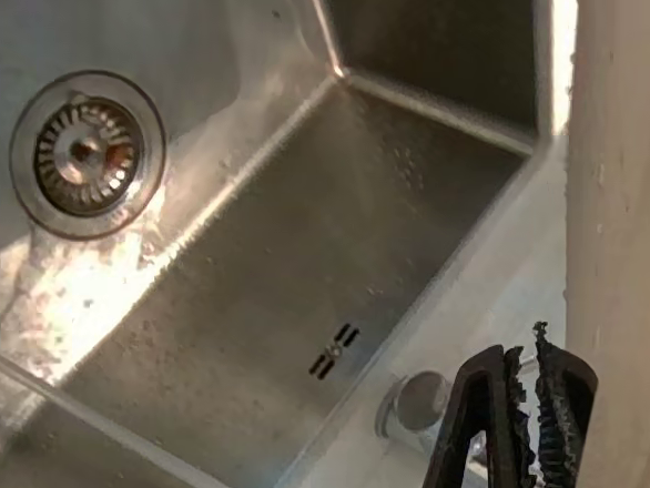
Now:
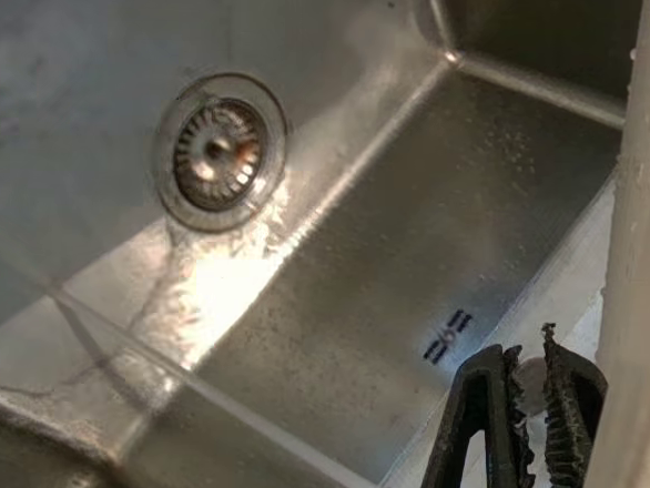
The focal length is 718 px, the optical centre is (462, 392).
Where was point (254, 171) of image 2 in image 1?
[128, 176]
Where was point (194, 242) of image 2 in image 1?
[59, 249]
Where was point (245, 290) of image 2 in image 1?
[117, 301]
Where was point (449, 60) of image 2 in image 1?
[338, 75]
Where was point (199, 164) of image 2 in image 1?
[65, 166]
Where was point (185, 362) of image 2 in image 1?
[50, 377]
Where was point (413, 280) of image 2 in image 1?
[299, 293]
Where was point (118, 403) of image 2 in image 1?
out of view
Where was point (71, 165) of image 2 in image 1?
out of view
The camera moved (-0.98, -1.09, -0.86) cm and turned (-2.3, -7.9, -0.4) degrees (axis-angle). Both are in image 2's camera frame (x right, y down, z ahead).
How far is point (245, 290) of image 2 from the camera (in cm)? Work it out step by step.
Match in image 1: (117, 301)
Lens distortion: small
With the camera's turn undone = (117, 301) rotated by (2.3, 7.9, 0.4) degrees = (231, 275)
Disparity in y = 275 - 290 = -15 px
Pixels from centre = 275 - 392 = -117 px
Depth = (focal length × move down - pixels from centre × move ahead) / disparity = (718 × (-1.09) - (-117) × (-0.86)) / (-15) = (-782.62 - 100.62) / (-15) = -883.24 / (-15) = 58.9 cm
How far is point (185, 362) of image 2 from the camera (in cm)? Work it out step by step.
Match in image 1: (50, 377)
Lens distortion: small
With the camera's turn undone = (50, 377) rotated by (2.3, 7.9, 0.4) degrees = (172, 348)
Disparity in y = 348 - 362 = -14 px
Pixels from centre = 348 - 392 = -44 px
Depth = (focal length × move down - pixels from centre × move ahead) / disparity = (718 × (-1.09) - (-44) × (-0.86)) / (-14) = (-782.62 - 37.84) / (-14) = -820.46 / (-14) = 58.6 cm
